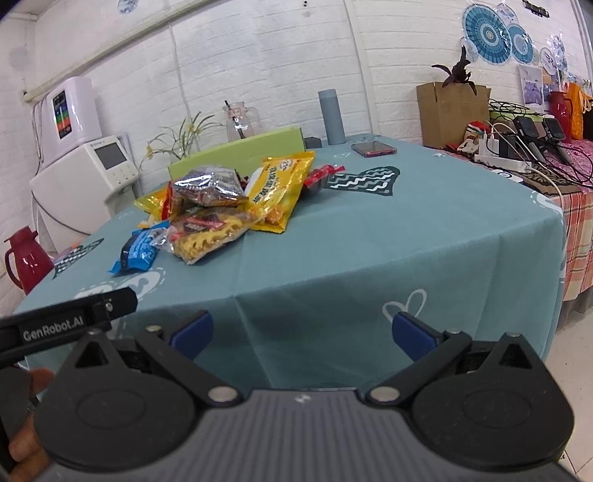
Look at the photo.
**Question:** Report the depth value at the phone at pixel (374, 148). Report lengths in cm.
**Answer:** Around 61.3cm

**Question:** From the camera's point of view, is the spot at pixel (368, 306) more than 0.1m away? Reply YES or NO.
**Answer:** YES

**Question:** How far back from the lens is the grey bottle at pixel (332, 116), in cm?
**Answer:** Around 81.1cm

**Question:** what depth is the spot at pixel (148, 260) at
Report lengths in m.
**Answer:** Around 0.307m

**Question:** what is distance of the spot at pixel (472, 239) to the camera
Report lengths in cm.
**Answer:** Around 21.7cm

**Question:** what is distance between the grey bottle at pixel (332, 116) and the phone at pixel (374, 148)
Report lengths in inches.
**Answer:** Around 10.9in

